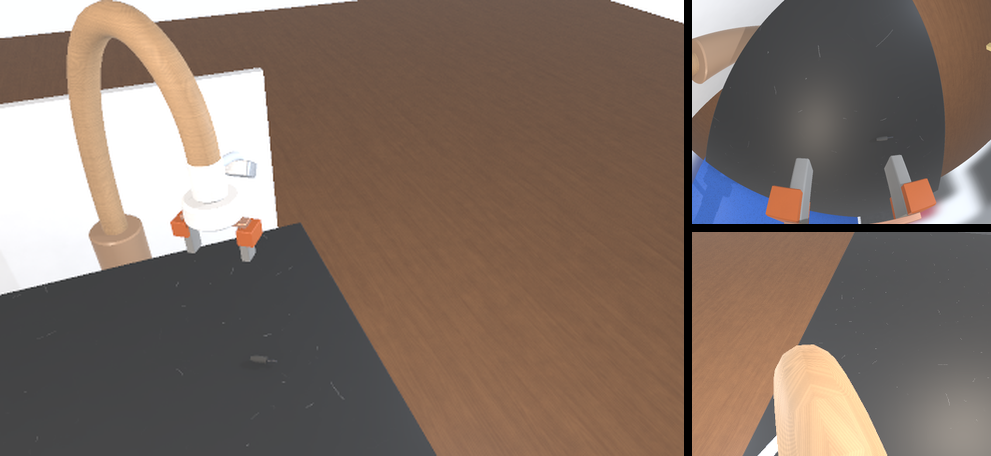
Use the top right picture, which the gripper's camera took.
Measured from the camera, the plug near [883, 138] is two hundred forty-three millimetres away.
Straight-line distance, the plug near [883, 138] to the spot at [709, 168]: eight hundred sixteen millimetres.
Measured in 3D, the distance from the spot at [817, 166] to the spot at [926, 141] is two hundred ninety-two millimetres.
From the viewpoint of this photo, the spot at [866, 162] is three hundred eight millimetres away.
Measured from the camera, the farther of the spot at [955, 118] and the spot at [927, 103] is the spot at [955, 118].
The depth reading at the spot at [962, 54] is seven hundred seventy-one millimetres.
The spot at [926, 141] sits two hundred seventy-seven millimetres from the camera.
